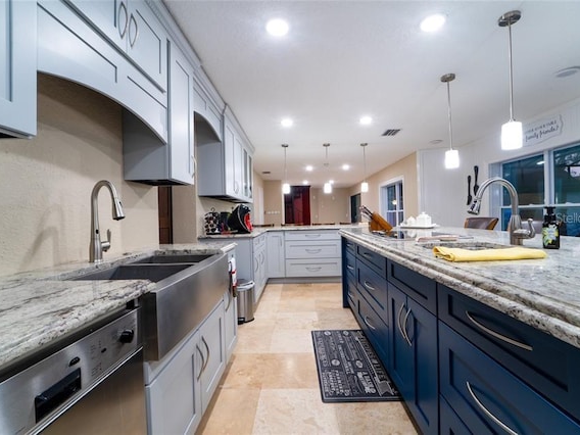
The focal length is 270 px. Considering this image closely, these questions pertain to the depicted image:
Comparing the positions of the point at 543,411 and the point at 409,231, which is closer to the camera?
the point at 543,411

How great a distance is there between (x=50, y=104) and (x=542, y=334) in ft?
6.35

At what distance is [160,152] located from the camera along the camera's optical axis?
172 cm

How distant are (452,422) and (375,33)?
2.22m

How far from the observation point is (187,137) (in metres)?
1.95

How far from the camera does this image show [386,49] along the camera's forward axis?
81.2 inches

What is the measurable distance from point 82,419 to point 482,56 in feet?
10.4

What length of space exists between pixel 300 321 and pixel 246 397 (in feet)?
4.10

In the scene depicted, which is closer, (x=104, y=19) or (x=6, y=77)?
(x=6, y=77)

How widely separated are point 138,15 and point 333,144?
386 cm

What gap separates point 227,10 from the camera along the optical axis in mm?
1646

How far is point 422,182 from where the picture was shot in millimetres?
5473

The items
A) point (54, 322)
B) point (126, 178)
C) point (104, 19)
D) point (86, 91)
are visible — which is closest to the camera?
point (54, 322)

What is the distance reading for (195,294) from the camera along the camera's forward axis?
1206 mm

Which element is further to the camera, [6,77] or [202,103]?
[202,103]

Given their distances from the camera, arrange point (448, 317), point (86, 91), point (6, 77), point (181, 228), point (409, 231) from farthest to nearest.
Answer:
point (181, 228) > point (409, 231) > point (86, 91) > point (448, 317) > point (6, 77)

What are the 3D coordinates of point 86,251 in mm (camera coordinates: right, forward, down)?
(-1073, 1397, 180)

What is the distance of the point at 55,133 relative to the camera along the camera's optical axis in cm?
124

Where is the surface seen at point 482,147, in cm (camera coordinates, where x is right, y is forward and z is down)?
(347, 481, -126)

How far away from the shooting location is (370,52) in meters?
2.09

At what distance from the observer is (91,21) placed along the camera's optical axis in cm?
104

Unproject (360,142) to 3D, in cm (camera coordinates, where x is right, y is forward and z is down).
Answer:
(127, 477, -134)

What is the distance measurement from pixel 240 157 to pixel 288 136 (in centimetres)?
94
